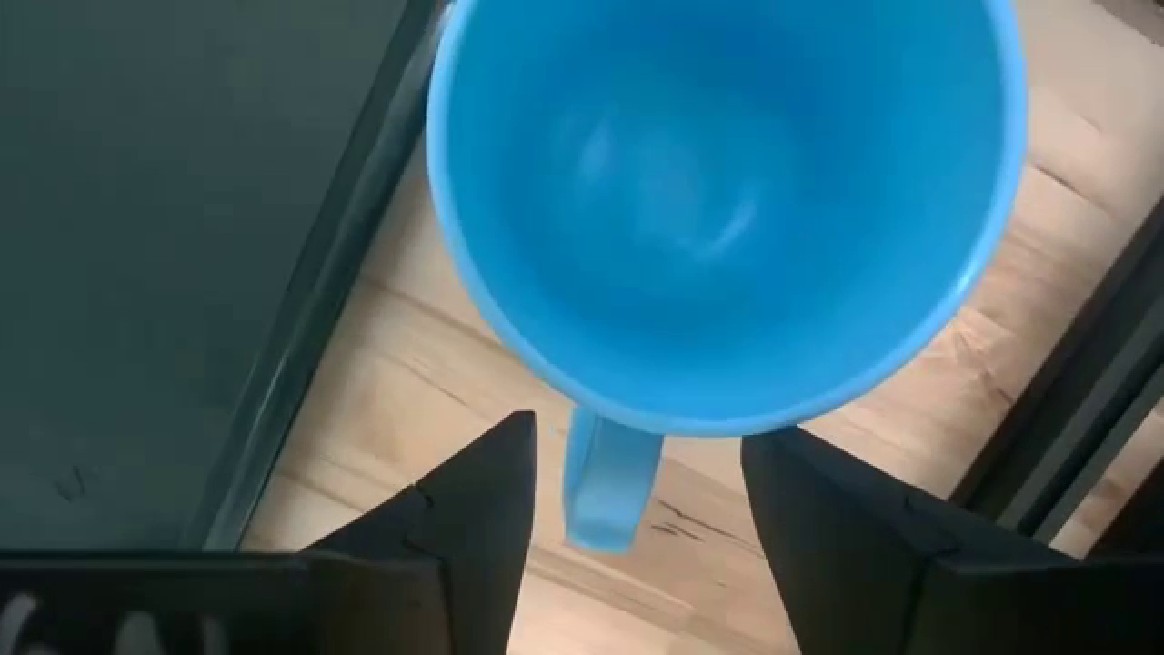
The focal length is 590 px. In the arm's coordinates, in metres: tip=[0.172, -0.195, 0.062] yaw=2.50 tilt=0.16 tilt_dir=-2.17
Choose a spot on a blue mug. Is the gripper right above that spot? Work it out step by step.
Blue mug: at (728, 202)
Spot straight below the gripper: (642, 432)
Gap right in the picture ≈ 0.023 m
Gap up in the picture ≈ 0.042 m
Picture right, in the arm's axes = (cos(yaw), sin(yaw)) = (cos(2.50), sin(2.50)) = (-0.801, 0.598)
Picture up, in the arm's axes = (-sin(yaw), cos(yaw)) = (-0.598, -0.801)
Move = gap right × picture right + gap up × picture up = 0.023 × (-0.801, 0.598) + 0.042 × (-0.598, -0.801) = (-0.044, -0.020) m
New position = tip + move = (0.172, -0.195) + (-0.044, -0.020) = (0.128, -0.215) m
Distance to move = √((-0.044)² + (-0.020)²) = 0.048 m
Lined up (within 0.02 m)? 0.048 ≥ 0.02, so no
